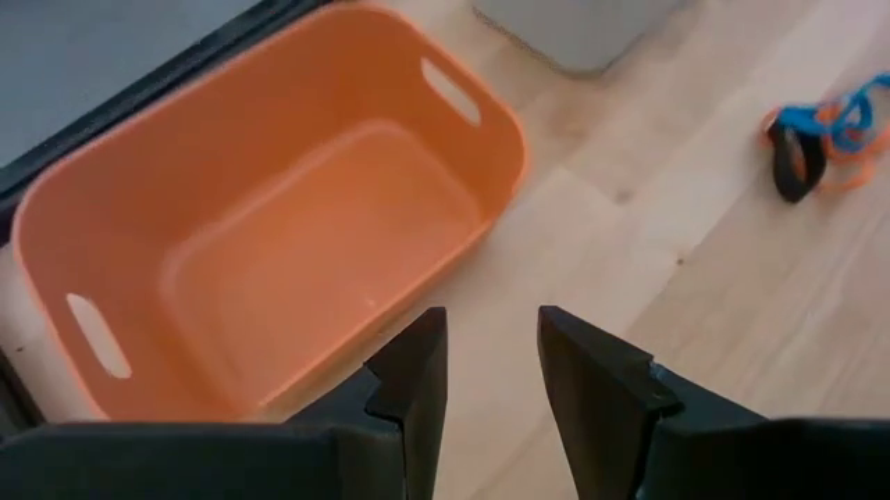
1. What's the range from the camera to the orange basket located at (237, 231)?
It's about 27.0cm away.
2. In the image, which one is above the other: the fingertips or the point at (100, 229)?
The point at (100, 229) appears above the fingertips in the image.
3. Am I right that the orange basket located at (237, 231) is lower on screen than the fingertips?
No.
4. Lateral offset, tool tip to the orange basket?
13.8cm left, roughly.
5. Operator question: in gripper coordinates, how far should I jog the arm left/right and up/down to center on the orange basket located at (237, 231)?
Move the gripper 13.8cm left and 2.4cm down.
